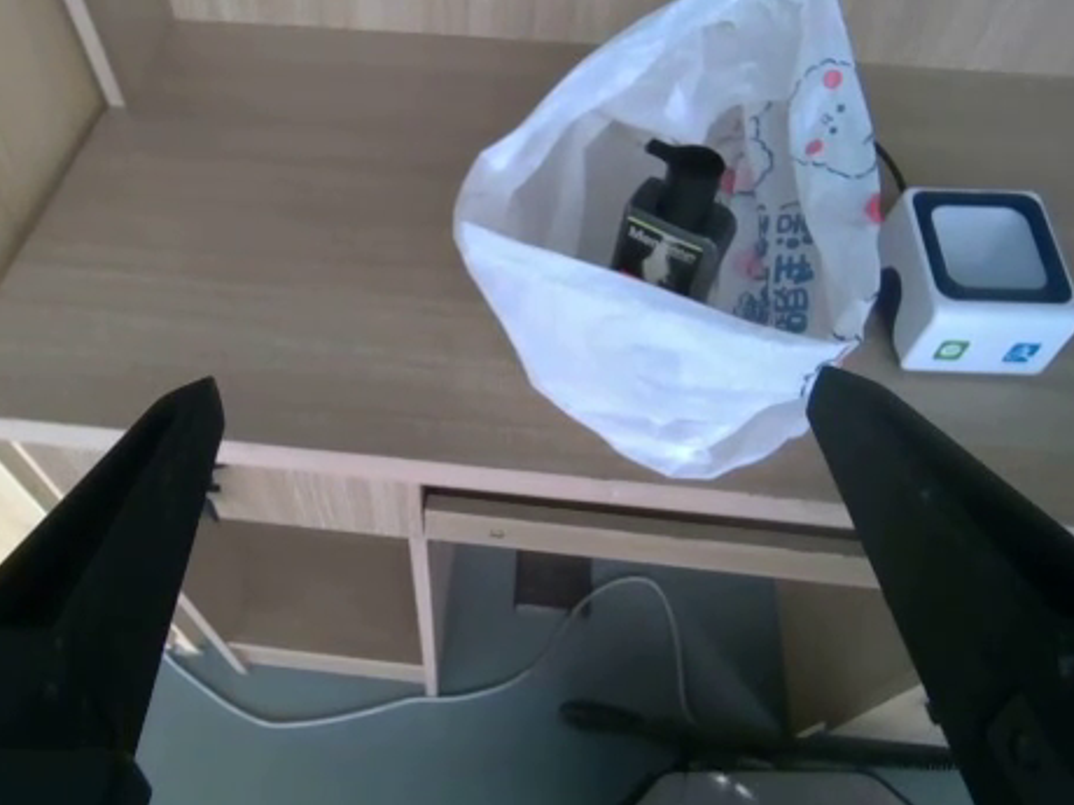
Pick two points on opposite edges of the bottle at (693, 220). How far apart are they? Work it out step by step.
Actual size ≈ 6.1 cm
Opposite edges: (631, 199), (733, 234)
Size in the image = √((733 − 631)² + (234 − 199)²) = 108 px
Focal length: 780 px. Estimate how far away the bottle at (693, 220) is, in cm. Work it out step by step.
Distance from the camera = focal length × actual size / size in the image = 780 × 6.1 / 108 = 44.1 cm
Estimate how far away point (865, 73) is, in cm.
69.0
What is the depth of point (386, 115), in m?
0.659
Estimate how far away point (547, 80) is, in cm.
68.6
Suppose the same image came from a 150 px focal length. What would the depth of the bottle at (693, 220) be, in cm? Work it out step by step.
Distance from the camera = focal length × actual size / size in the image = 150 × 6.1 / 108 = 8.5 cm
